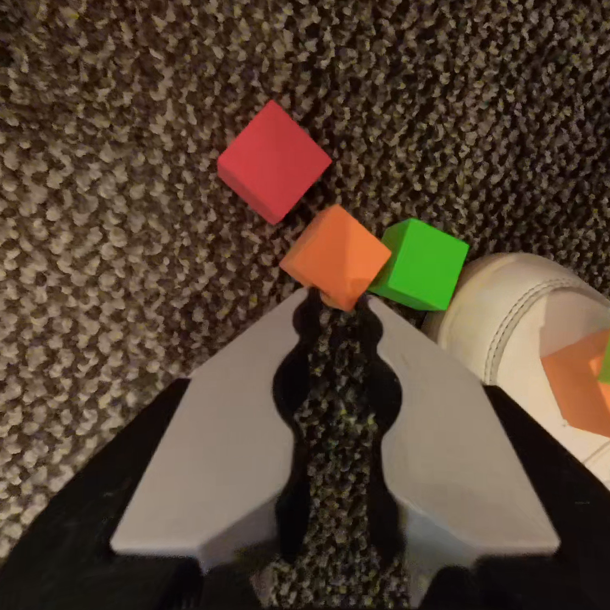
* **the surface at (437, 324) z-depth:** 16.2 centimeters.
* **nearest to cam (the surface at (4, 69)|the surface at (238, 483)):** The surface at (238, 483).
* **3D distance between the surface at (4, 69) and the surface at (238, 483):** 14.8 centimeters.
* **the surface at (270, 72) observed depth:** 16.6 centimeters.
* **the surface at (146, 530) observed depth:** 6.6 centimeters.
